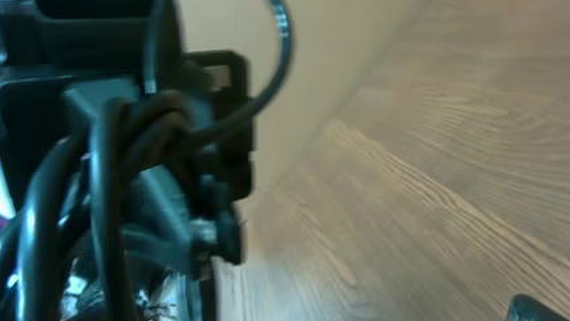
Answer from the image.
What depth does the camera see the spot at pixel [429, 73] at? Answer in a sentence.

The depth is 29.2 inches.

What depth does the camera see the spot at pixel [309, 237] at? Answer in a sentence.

The depth is 28.2 inches.

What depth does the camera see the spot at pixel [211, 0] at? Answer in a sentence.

The depth is 35.0 inches.

